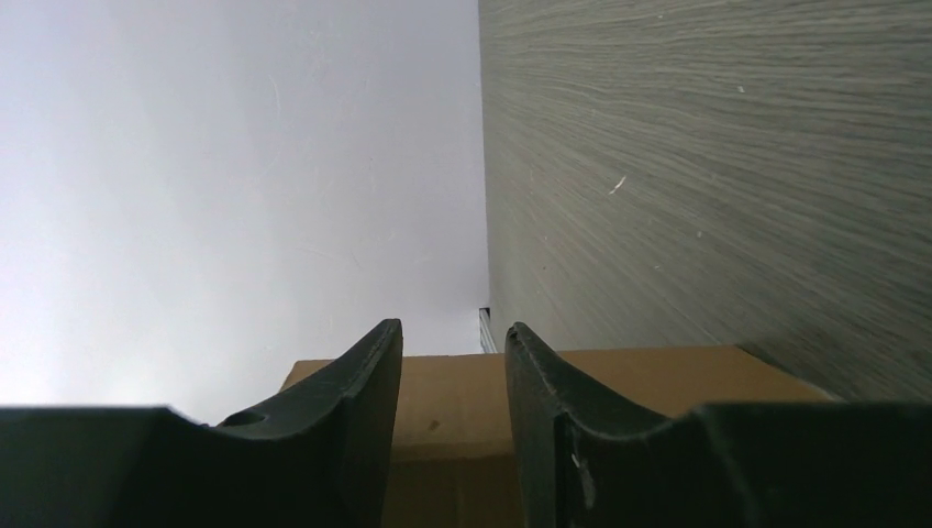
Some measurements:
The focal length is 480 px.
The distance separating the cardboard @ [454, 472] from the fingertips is 42 mm.
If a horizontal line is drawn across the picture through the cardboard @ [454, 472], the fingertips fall above it.
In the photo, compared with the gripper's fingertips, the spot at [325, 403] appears lower.
